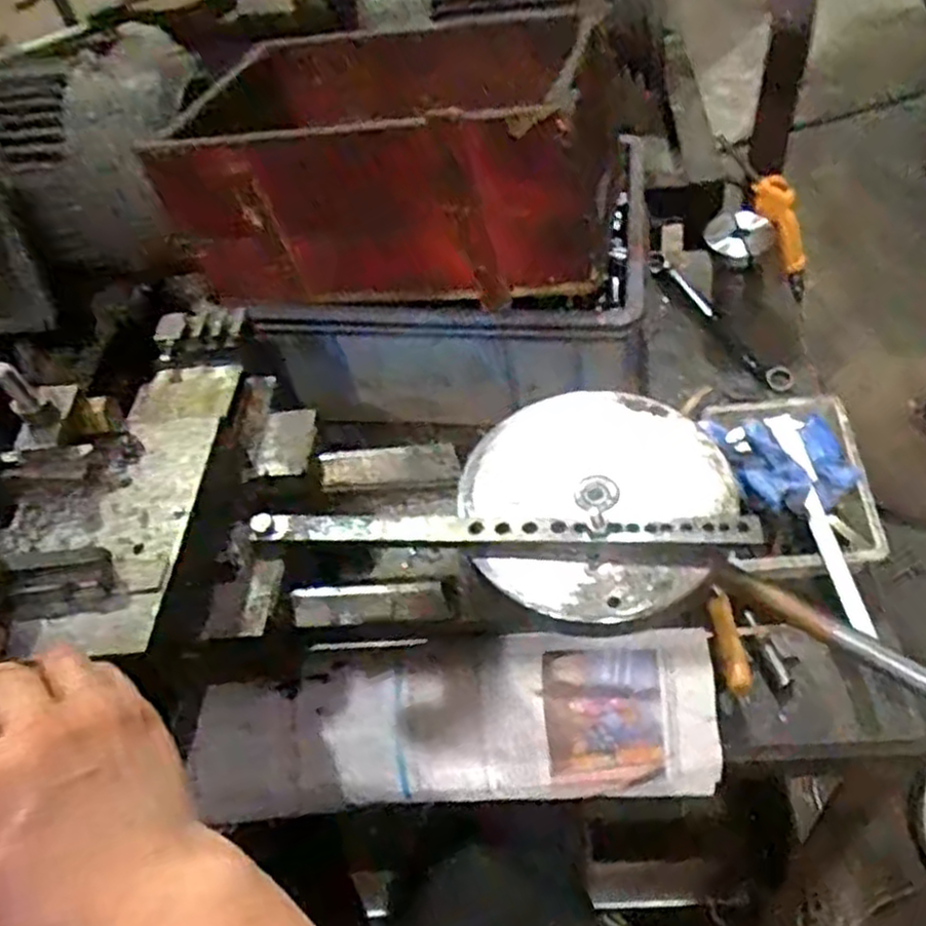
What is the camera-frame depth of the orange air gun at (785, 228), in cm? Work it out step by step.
Edges: (752, 182), (804, 295)
Real size across the view ≈ 15.1 cm
Size in pixels = √((804 - 752)² + (295 - 182)²) = 124 px
Focal length ≈ 800 px
Depth = focal length · real size / size in pixels = 800 · 15.1 / 124 = 97.4 cm
